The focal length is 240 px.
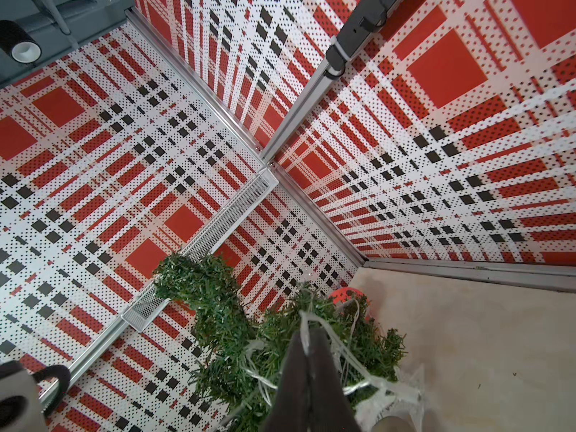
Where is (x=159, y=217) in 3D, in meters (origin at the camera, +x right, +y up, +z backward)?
(-0.334, -0.003, -0.663)

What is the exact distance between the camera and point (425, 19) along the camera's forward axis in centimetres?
26.6

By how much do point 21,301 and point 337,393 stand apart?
0.77 meters

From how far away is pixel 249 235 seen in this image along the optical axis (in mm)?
736

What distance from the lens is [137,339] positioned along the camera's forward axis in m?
0.62

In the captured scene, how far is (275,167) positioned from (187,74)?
1.120 feet

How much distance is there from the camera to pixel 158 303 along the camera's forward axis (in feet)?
1.97

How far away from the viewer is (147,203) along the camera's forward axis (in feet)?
2.16

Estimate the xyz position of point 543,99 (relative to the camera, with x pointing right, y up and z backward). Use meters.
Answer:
(0.288, 0.122, -0.248)

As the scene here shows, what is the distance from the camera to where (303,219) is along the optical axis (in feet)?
2.63

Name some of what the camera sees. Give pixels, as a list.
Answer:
- string light [357,388]

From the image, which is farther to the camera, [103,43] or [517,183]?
[103,43]

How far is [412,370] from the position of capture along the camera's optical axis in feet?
1.38

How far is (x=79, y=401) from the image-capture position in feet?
1.88

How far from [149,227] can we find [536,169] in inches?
30.78

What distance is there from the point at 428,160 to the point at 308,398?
0.43 m

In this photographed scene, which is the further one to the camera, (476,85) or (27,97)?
(27,97)

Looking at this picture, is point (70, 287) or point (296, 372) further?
point (70, 287)
